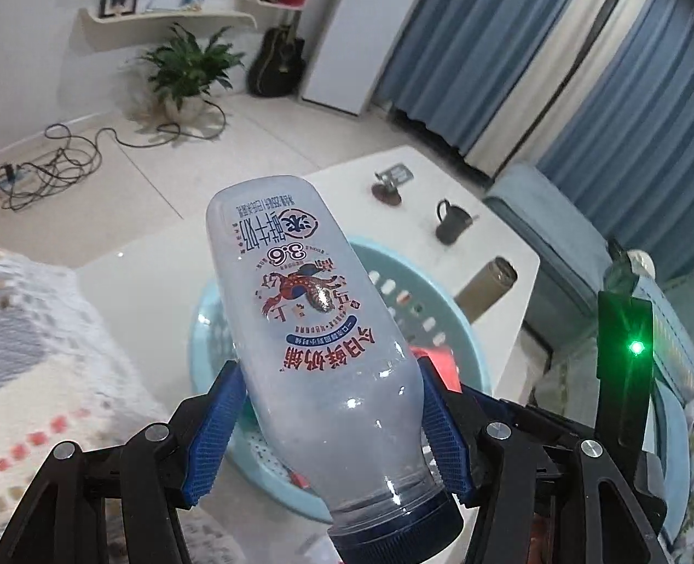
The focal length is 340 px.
farther object (pixel <315, 326> | pixel <167, 157>) = pixel <167, 157>
pixel <357, 454> camera depth = 9.4 cm
pixel <229, 111> depth from viewpoint = 172.3 cm
pixel <167, 337> depth value = 42.9 cm
which nearer pixel <442, 214> or pixel <326, 303> = pixel <326, 303>
